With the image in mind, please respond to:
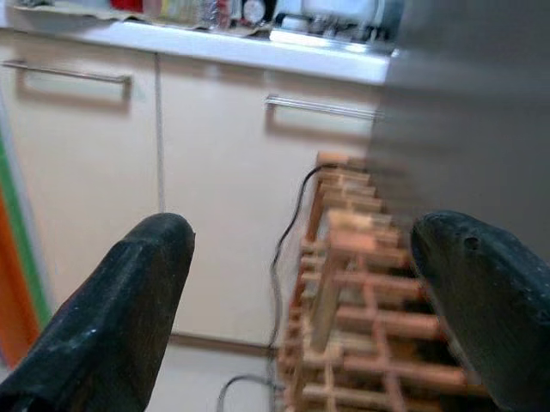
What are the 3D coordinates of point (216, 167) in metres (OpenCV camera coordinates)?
(-0.109, -0.061, 0.642)

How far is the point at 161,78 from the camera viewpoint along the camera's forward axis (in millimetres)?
579

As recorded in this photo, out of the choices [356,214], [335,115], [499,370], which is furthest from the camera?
[335,115]

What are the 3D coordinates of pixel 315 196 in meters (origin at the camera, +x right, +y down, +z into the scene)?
(0.072, -0.007, 0.624)

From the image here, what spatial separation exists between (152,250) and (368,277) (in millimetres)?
293

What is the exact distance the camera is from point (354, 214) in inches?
17.09

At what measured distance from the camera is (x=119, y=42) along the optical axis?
1.818 ft

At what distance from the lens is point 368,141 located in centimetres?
59.3

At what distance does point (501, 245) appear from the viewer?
0.235 ft

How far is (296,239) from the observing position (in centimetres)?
69.2

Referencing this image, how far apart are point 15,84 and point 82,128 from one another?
0.13 metres

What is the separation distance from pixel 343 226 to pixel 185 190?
36.9 cm

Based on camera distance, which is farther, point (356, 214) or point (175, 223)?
point (356, 214)

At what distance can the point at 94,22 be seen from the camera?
54.3cm

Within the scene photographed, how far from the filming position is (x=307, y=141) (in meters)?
0.61

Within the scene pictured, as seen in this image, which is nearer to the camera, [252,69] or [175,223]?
[175,223]

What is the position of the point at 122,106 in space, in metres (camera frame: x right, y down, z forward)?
(-0.269, -0.165, 0.607)

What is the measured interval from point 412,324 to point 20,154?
2.448ft

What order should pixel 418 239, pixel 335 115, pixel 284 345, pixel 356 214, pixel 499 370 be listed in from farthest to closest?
pixel 284 345
pixel 335 115
pixel 356 214
pixel 418 239
pixel 499 370

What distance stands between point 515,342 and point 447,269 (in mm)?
23

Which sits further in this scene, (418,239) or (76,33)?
(76,33)

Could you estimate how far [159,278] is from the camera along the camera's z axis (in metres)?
0.07

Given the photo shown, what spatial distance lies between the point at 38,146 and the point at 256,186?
0.42 meters
